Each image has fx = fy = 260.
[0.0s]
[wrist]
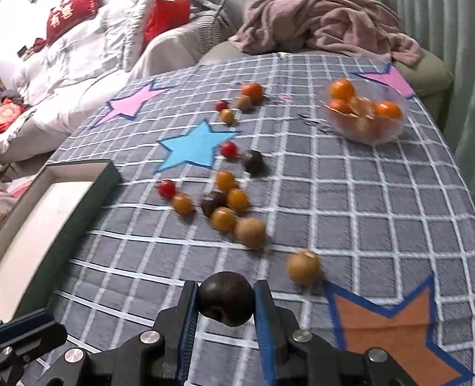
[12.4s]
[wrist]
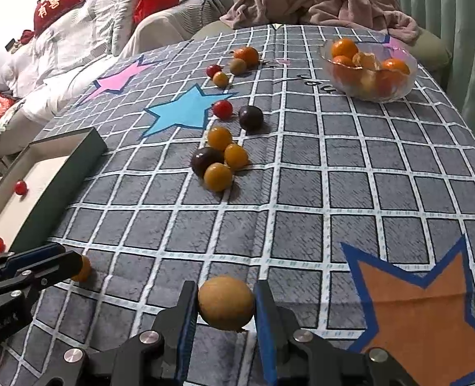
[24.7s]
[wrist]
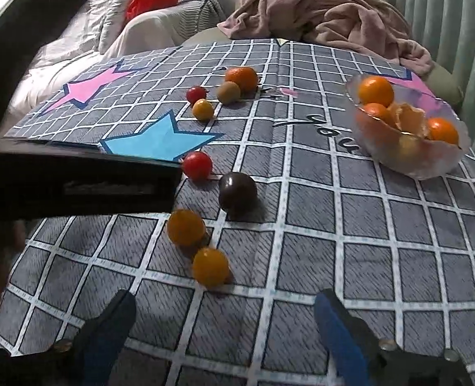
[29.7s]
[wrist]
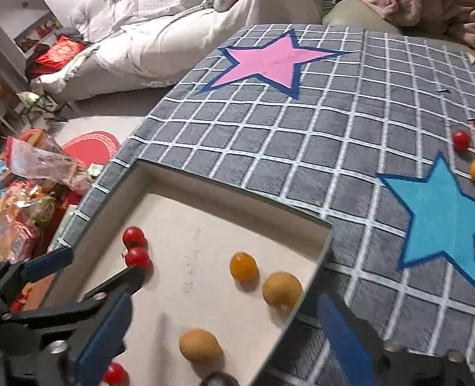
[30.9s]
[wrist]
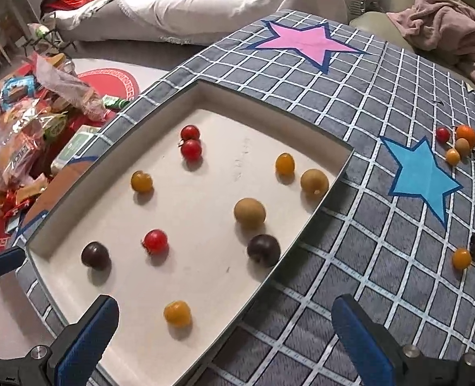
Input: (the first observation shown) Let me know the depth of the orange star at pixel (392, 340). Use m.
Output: 0.139 m.
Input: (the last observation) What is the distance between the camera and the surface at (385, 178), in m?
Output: 0.245 m.
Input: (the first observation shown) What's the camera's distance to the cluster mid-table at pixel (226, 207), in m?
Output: 0.250 m.
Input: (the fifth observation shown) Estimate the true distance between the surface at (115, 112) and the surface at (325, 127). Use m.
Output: 0.601 m.
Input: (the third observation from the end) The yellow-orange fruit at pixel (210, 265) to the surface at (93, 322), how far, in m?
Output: 0.064 m.
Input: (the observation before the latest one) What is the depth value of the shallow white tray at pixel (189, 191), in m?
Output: 0.237 m.
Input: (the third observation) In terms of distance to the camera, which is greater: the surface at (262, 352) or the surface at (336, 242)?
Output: The surface at (336, 242).
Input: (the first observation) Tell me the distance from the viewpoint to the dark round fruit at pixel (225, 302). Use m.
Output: 0.102 m.
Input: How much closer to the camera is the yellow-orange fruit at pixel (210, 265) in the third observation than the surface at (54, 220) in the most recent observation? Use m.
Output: 0.095 m.
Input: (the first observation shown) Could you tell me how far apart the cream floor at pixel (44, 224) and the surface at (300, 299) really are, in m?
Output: 0.375 m.
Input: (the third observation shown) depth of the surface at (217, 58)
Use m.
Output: 0.401 m.
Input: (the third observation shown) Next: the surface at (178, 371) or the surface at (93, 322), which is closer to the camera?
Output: The surface at (93, 322).
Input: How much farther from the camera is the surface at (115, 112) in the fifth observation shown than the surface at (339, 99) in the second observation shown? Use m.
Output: 0.385 m.
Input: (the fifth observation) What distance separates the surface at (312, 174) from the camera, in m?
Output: 0.222 m.
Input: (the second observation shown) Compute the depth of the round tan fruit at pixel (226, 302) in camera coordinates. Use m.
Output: 0.098 m.
